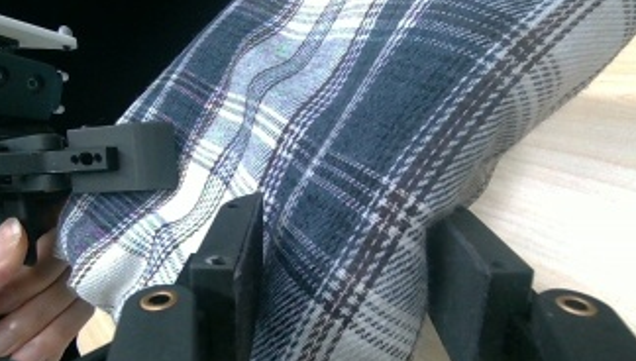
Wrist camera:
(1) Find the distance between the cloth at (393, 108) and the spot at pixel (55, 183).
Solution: I'd say 13.5 cm.
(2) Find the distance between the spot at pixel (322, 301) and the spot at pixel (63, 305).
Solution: I'd say 18.8 cm.
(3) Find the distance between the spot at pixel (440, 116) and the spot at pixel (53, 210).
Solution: I'd say 17.2 cm.
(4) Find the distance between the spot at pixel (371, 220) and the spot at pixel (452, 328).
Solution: I'd say 2.6 cm.
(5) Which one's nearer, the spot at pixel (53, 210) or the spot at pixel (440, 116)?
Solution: The nearer one is the spot at pixel (440, 116).
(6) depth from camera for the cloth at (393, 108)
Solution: It's roughly 8.3 cm from the lens.
